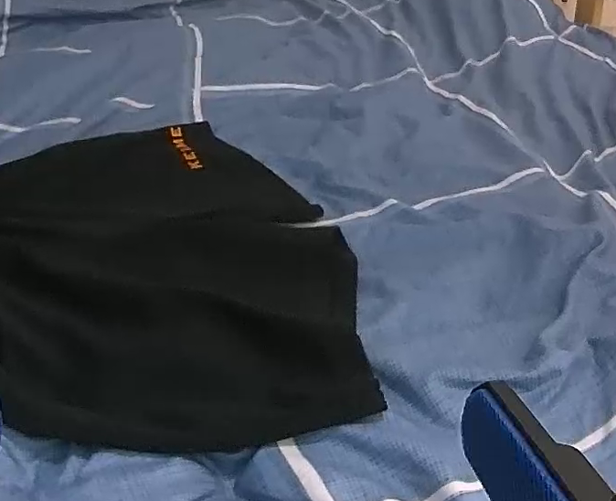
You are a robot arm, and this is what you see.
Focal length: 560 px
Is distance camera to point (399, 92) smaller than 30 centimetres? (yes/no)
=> no
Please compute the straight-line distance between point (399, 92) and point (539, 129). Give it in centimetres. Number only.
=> 17.2
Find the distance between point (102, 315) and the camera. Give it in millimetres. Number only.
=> 327
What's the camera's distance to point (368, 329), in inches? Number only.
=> 13.1
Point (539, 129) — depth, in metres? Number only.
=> 0.598
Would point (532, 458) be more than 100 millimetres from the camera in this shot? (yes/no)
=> no
